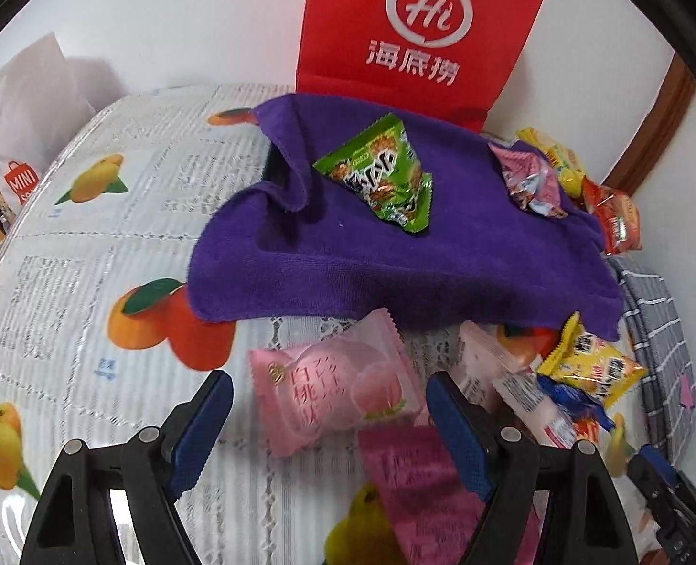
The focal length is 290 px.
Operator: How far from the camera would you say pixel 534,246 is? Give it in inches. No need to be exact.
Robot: 10 inches.
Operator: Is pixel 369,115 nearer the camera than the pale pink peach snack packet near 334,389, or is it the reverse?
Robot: The pale pink peach snack packet near 334,389 is nearer the lens.
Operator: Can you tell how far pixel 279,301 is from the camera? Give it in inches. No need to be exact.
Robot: The camera is 6 inches from pixel 279,301.
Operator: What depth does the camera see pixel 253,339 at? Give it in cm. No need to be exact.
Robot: About 15 centimeters.
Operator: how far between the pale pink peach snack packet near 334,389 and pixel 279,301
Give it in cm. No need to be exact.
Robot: I get 5 centimeters.
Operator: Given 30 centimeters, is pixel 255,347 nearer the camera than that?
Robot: Yes
